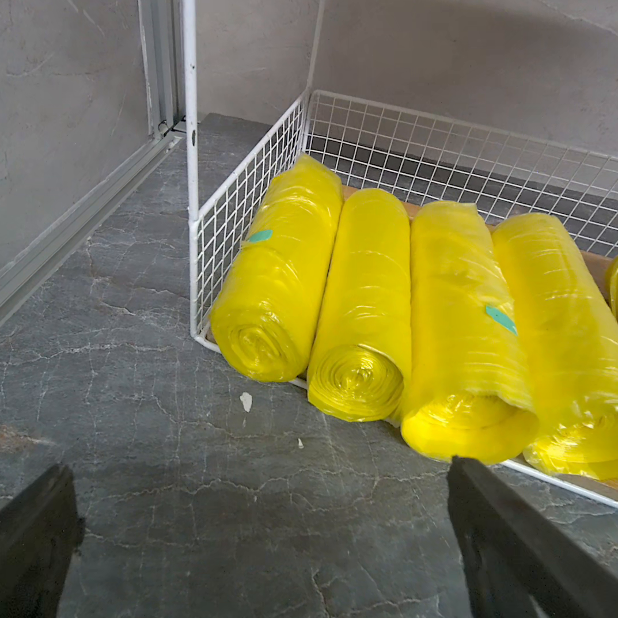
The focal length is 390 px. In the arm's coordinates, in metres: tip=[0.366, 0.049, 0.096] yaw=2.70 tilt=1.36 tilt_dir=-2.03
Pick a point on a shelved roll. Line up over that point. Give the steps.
Shelved roll: pixel (270, 296)
Going straight down, the gripper lands at: (244, 588)
Error right in the picture ≈ 0.005 m
Error up in the picture ≈ 0.088 m
Picture right, in the arm's axes = (cos(yaw), sin(yaw)) = (cos(2.70), sin(2.70)) = (-0.904, 0.427)
Picture up, in the arm's axes = (-sin(yaw), cos(yaw)) = (-0.427, -0.904)
Move = error right × picture right + error up × picture up = 0.005 × (-0.904, 0.427) + 0.088 × (-0.427, -0.904) = (-0.042, -0.077) m
Goal = tip + move = (0.366, 0.049) + (-0.042, -0.077) = (0.324, -0.028) m
Length of the move = √((-0.042)² + (-0.077)²) = 0.088 m
Lined up already (within 0.02 m)? 0.088 ≥ 0.02, so no
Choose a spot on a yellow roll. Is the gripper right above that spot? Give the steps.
Yellow roll: pixel (605, 433)
Going straight down, the gripper lands at: (244, 588)
Error right in the picture ≈ 0.154 m
Error up in the picture ≈ 0.047 m
Picture right, in the arm's axes = (cos(yaw), sin(yaw)) = (cos(2.70), sin(2.70)) = (-0.904, 0.427)
Picture up, in the arm's axes = (-sin(yaw), cos(yaw)) = (-0.427, -0.904)
Move = error right × picture right + error up × picture up = 0.154 × (-0.904, 0.427) + 0.047 × (-0.427, -0.904) = (-0.159, 0.023) m
Goal = tip + move = (0.366, 0.049) + (-0.159, 0.023) = (0.207, 0.072) m
Length of the move = √((-0.159)² + 0.023²) = 0.161 m
Lined up (within 0.02 m)? 0.161 ≥ 0.02, so no
